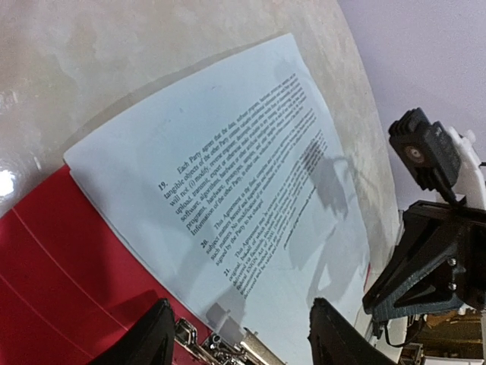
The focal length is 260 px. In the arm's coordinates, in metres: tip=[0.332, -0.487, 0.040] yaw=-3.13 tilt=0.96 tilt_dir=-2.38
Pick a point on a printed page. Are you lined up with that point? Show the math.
Printed page: pixel (220, 179)
Going straight down, the gripper lands at: (189, 293)
Gap right in the picture ≈ 0.021 m
Gap up in the picture ≈ 0.059 m
Picture right, in the arm's axes = (cos(yaw), sin(yaw)) = (cos(-3.13), sin(-3.13)) = (-1.000, -0.012)
Picture up, in the arm's axes = (-sin(yaw), cos(yaw)) = (0.012, -1.000)
Move = gap right × picture right + gap up × picture up = 0.021 × (-1.000, -0.012) + 0.059 × (0.012, -1.000) = (-0.020, -0.059) m
Goal = tip + move = (0.332, -0.487) + (-0.020, -0.059) = (0.312, -0.546) m
Length of the move = √((-0.020)² + (-0.059)²) = 0.062 m
Lined up (within 0.02 m)? 0.062 ≥ 0.02, so no
